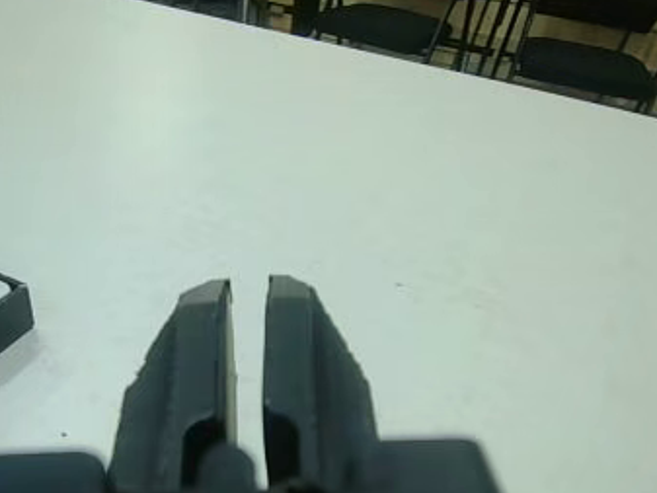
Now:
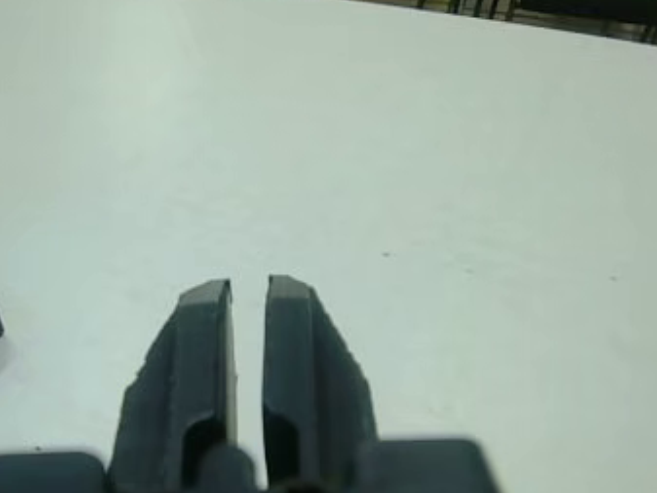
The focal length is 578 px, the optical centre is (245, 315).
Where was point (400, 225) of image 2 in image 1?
[412, 258]
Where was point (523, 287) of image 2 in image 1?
[526, 324]
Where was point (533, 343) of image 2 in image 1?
[535, 375]
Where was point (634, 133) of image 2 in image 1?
[630, 193]
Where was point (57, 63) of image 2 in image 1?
[88, 83]
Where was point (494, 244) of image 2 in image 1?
[499, 283]
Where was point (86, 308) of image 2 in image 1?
[113, 310]
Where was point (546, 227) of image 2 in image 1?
[549, 271]
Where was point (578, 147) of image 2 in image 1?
[578, 201]
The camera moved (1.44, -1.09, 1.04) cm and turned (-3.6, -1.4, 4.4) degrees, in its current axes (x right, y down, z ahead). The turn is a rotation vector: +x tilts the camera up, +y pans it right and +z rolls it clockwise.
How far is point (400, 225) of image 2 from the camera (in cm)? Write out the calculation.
Match in image 1: (412, 258)
Lens distortion: small
With the camera's turn undone = (412, 258) rotated by (3.6, 1.4, -4.4) degrees = (423, 207)
Disparity in x = 423 − 400 = 23 px
Pixels from centre = 423 − 245 = 178 px
Depth = (focal length × move right − pixels from centre × move ahead) / disparity = (578 × 1.44 − 178 × 1.04) / 23 = (832.32 − 185.12) / 23 = 647.2 / 23 = 28.1 cm
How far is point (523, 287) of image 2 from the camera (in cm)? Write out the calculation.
Match in image 1: (526, 324)
Lens distortion: small
With the camera's turn undone = (526, 324) rotated by (3.6, 1.4, -4.4) degrees = (543, 265)
Disparity in y = 265 − 287 = -22 px
Pixels from centre = 265 − 315 = -50 px
Depth = (focal length × move down − pixels from centre × move ahead) / disparity = (578 × (-1.09) − (-50) × 1.04) / (-22) = (-630.02 − (-52)) / (-22) = -578.02 / (-22) = 26.3 cm
